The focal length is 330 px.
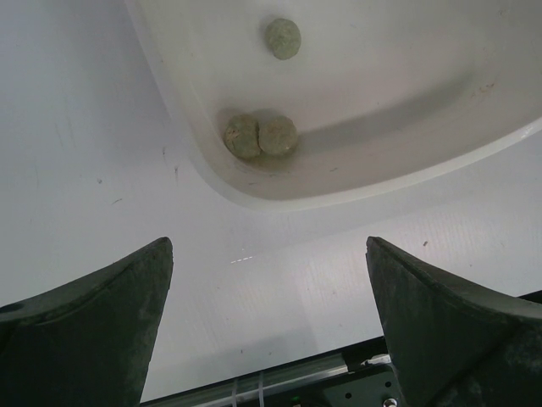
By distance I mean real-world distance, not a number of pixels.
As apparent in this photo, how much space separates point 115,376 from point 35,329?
41 mm

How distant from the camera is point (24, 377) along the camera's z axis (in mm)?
62

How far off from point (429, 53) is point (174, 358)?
1.169 ft

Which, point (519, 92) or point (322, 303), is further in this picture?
point (322, 303)

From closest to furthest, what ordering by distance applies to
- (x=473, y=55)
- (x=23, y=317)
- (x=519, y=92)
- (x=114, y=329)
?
(x=23, y=317), (x=114, y=329), (x=519, y=92), (x=473, y=55)

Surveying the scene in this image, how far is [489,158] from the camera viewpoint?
29.5 centimetres

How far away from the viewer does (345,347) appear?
0.321m

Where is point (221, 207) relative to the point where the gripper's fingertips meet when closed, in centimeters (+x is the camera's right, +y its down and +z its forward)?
(-4.3, -1.6, 14.0)

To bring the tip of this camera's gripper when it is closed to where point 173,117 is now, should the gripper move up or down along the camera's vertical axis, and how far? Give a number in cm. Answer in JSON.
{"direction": "up", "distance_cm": 7.2}

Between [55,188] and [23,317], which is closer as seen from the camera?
[23,317]

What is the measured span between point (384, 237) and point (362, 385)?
149 millimetres

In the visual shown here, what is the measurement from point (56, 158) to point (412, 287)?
293 mm

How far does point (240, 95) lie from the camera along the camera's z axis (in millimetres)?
273

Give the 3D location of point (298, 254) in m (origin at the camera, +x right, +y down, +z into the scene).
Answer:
(0.023, 0.046, 0.301)

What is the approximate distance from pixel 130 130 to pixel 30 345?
0.243m

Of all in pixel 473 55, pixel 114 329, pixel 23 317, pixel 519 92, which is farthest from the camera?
pixel 473 55

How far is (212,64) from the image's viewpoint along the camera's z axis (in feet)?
0.878

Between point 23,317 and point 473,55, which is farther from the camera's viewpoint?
point 473,55

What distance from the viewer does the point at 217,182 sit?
0.208 m

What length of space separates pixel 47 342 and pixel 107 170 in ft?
0.790

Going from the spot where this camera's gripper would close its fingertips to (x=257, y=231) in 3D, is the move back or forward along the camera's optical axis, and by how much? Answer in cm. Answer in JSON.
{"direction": "forward", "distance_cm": 14.6}

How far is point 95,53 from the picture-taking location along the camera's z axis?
0.265 metres

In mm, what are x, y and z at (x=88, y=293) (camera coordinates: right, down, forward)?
(-48, 23, 85)

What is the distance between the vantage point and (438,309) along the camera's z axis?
8.6cm

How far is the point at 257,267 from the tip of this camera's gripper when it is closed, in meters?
0.157

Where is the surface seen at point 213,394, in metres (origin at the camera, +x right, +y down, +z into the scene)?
(-0.058, 0.186, 0.320)

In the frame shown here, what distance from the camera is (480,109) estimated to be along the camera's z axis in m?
0.266
